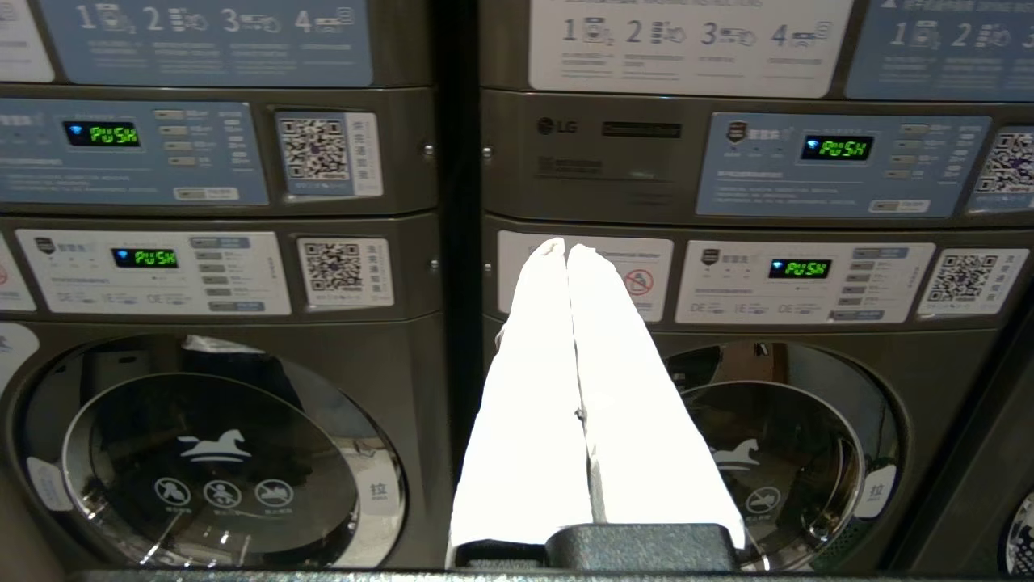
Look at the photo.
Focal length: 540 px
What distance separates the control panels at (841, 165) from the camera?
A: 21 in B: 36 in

A

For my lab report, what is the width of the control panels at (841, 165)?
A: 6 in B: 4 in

B

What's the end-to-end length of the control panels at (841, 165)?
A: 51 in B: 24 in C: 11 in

C

